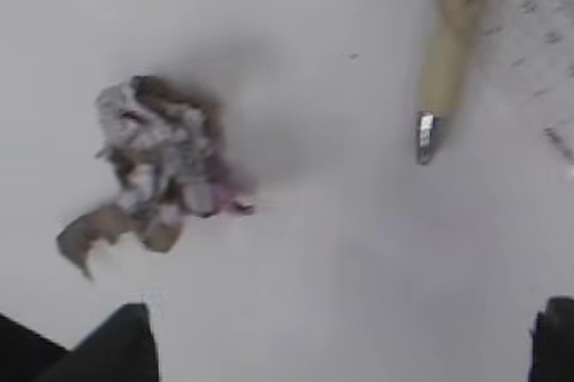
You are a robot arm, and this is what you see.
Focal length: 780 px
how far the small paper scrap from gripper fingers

11.0 centimeters, roughly.

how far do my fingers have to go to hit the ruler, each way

5.4 centimeters to the right, 1.5 centimeters up and 9.2 centimeters forward.

